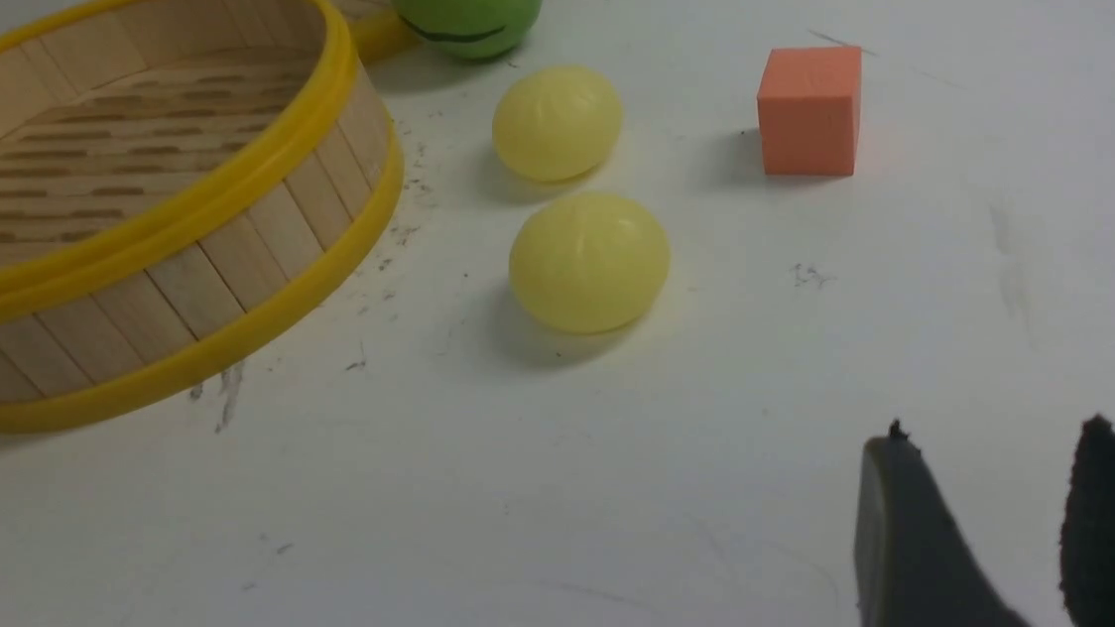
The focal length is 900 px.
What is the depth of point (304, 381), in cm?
31.7
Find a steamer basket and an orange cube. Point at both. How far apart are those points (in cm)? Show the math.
Steamer basket: at (193, 159), depth ≈ 38.3 cm
Orange cube: at (810, 84), depth ≈ 32.1 cm
Difference across the image ≈ 25.0 cm
Depth difference = 38.3 − 32.1 = 6.2 cm
Distance = √(difference across the image² + depth difference²) = √(25.0² + 6.2²) = 25.8 cm
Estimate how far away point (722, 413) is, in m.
0.271
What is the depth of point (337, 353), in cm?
32.4
